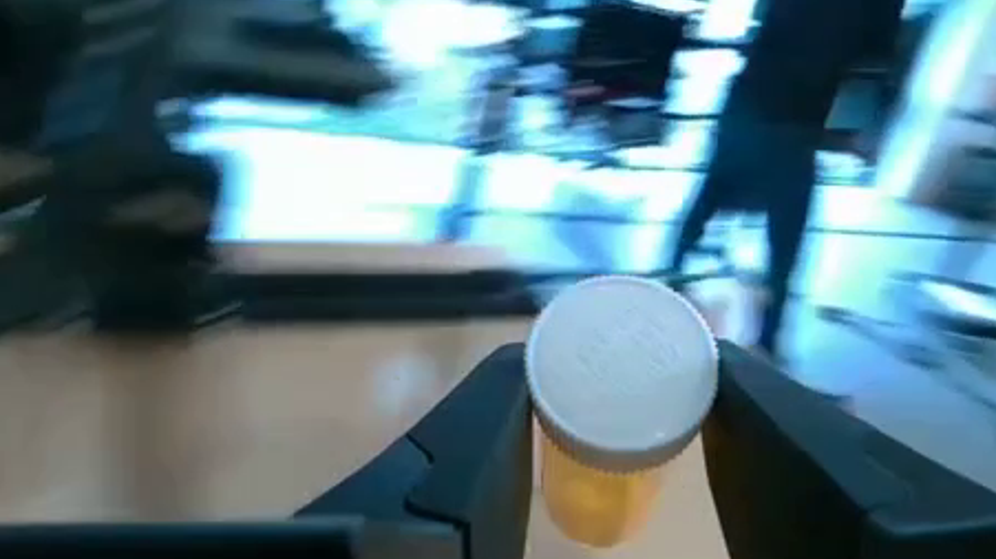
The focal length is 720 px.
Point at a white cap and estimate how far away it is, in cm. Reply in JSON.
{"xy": [621, 347], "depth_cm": 9.5}
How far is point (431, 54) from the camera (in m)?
3.038
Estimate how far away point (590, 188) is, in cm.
345.6
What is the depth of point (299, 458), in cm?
49.4
